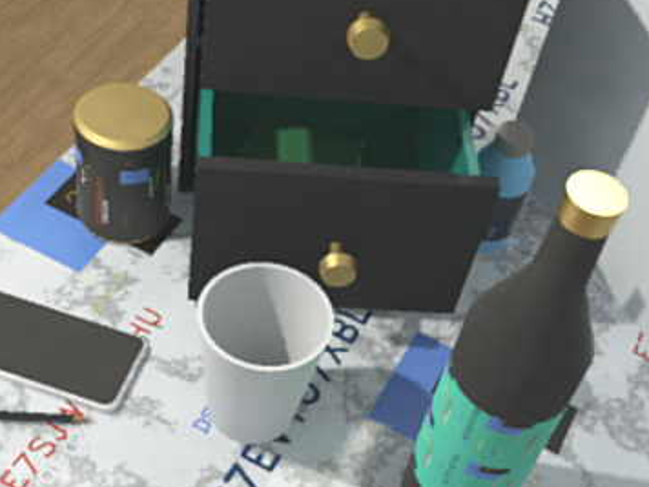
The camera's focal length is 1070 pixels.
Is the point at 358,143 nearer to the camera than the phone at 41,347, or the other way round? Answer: The phone at 41,347
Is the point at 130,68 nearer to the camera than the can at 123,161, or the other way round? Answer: The can at 123,161
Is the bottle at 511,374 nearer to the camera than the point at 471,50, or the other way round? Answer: The bottle at 511,374
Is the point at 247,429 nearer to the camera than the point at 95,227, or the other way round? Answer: The point at 247,429
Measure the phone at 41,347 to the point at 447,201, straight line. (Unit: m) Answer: 0.31 metres
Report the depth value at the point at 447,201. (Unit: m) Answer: 0.75 metres
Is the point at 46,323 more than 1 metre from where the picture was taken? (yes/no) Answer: No
